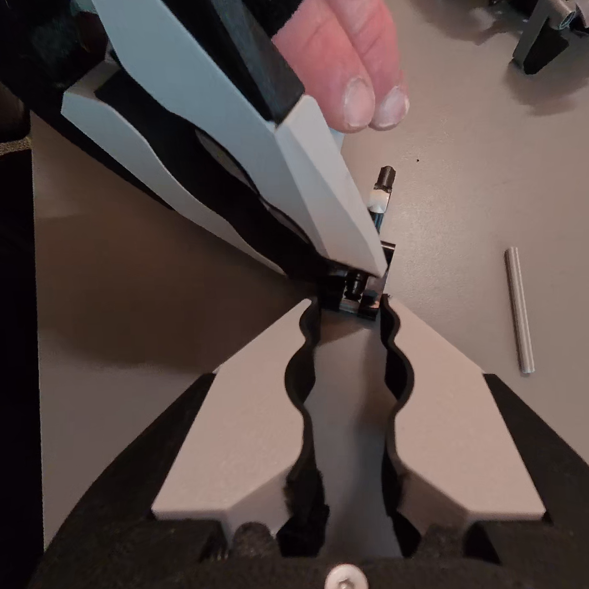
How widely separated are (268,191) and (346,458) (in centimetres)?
10.1

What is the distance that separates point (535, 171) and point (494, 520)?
170mm

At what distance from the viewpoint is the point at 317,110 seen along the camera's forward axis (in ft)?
0.319

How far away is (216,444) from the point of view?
0.075 metres

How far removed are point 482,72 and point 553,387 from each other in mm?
160

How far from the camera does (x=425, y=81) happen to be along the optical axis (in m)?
0.189

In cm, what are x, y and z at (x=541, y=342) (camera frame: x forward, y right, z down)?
(14.1, 10.6, 2.1)

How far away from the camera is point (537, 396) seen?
0.441 ft

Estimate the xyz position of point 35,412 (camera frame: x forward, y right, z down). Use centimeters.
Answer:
(18.8, -11.9, 5.8)

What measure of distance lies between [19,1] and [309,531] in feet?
0.553

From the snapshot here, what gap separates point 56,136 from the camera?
19.8 cm

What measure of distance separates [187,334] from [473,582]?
0.137 meters

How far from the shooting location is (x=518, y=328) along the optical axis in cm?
14.1

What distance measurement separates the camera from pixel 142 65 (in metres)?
0.097

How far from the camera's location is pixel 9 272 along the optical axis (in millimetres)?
234

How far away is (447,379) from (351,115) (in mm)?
79

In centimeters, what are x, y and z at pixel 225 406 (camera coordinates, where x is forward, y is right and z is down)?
(8.4, -1.5, 2.6)

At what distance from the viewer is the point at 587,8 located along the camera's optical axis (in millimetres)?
155
